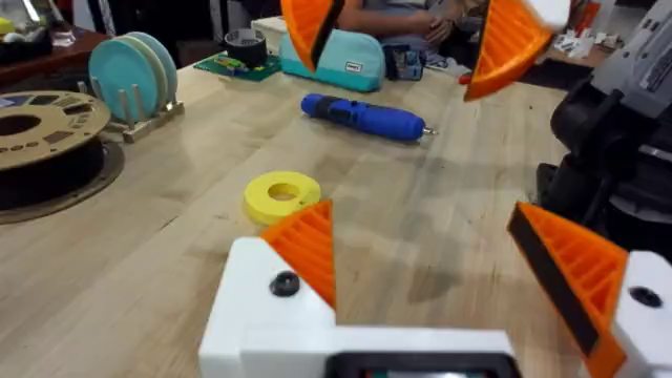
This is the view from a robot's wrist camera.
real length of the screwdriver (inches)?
8.8 inches
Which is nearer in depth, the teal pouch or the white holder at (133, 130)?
the white holder
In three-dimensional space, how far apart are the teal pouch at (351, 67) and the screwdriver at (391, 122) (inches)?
8.8 inches
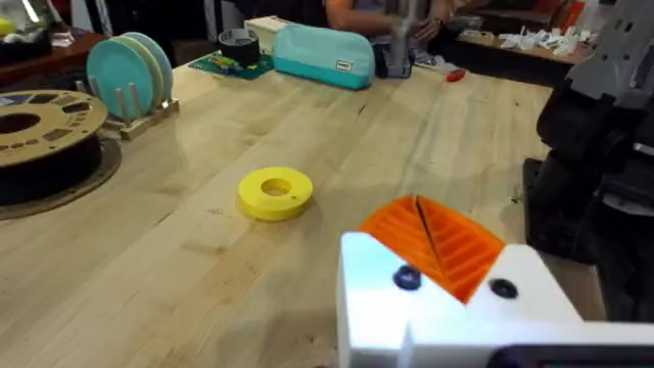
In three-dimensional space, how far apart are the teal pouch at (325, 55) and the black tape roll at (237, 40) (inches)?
8.0 inches
